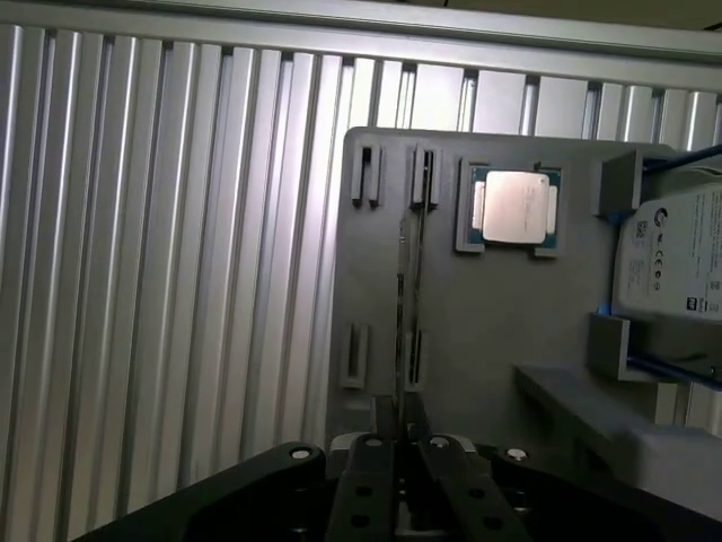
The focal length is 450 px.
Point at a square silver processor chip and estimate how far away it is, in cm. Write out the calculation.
Location: (514, 194)
Edge pixels: (513, 243), (517, 172)
Size in the image = sqrt((517 - 513)**2 + (243 - 172)**2) = 71 px
True size ~ 4.2 cm
Depth = focal length * true size / size in the image = 450 * 4.2 / 71 = 26.6 cm
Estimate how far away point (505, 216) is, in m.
0.263
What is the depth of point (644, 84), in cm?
28.1
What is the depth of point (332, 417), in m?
0.281
